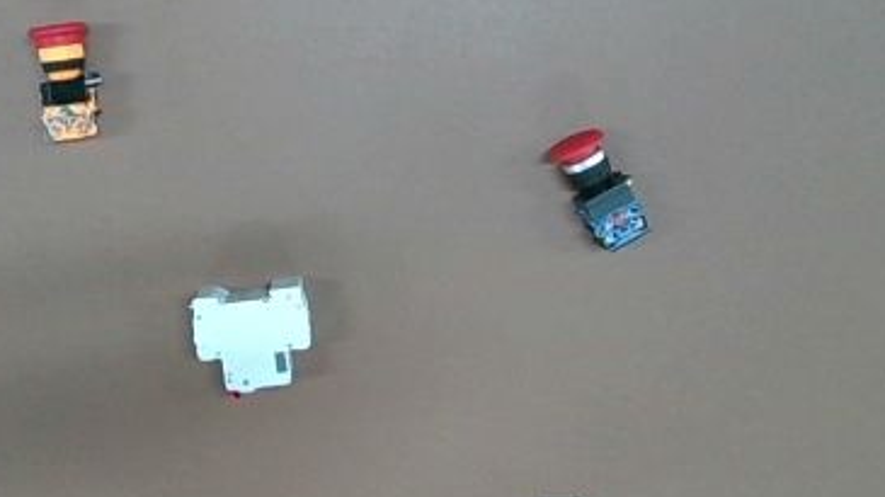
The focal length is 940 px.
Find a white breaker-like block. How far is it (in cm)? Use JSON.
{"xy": [250, 330], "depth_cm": 63.0}
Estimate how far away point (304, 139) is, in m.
0.651
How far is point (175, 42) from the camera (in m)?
0.644
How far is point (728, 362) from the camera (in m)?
0.665
